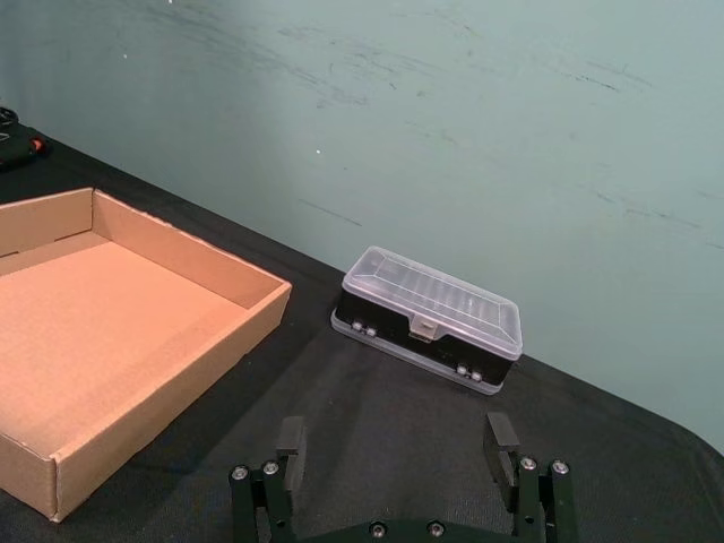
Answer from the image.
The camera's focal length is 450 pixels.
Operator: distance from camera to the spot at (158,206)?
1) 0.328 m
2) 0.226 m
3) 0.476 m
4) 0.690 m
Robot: 3
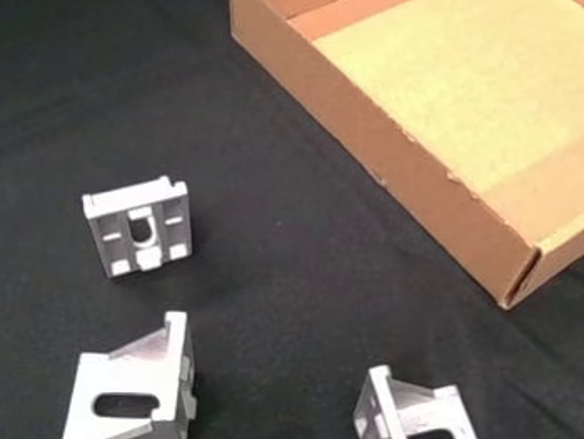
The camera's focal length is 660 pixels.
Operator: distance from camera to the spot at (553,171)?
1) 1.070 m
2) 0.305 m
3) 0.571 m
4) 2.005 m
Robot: 2
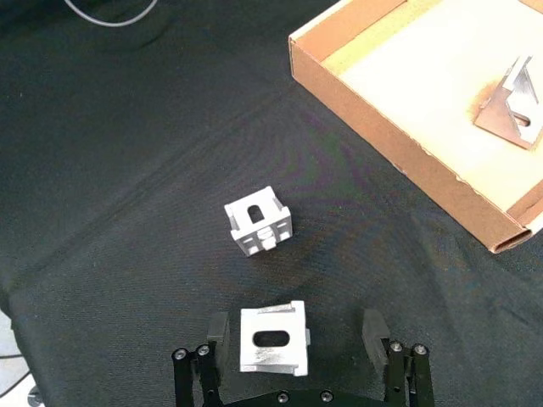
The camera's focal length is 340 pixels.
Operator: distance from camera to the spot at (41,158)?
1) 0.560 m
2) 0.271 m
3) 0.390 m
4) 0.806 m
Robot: 2
